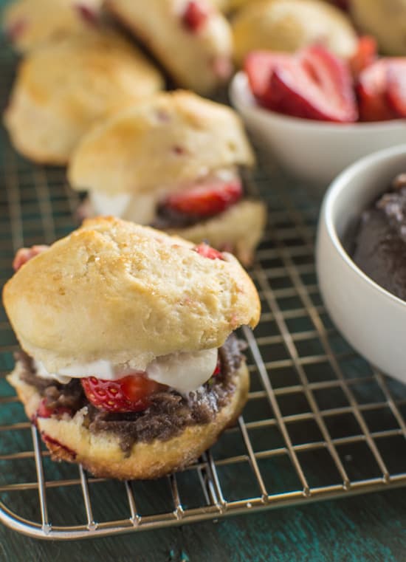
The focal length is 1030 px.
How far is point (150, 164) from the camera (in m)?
0.359
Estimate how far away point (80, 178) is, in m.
0.369
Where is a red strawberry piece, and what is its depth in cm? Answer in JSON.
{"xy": [314, 87], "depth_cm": 39.3}
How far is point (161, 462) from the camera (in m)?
0.281
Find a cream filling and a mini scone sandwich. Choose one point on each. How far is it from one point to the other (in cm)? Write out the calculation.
Cream filling: at (157, 370), depth ~ 27.7 cm
Mini scone sandwich: at (129, 345), depth ~ 27.0 cm
Gap in the image plane ~ 1.0 cm
Depth gap = 27.7 - 27.0 = 0.7 cm
Straight-line distance = sqrt(gap in the image plane**2 + depth gap**2) = sqrt(1.0**2 + 0.7**2) = 1.2 cm
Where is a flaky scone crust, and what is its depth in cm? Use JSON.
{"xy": [125, 297], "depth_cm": 27.3}
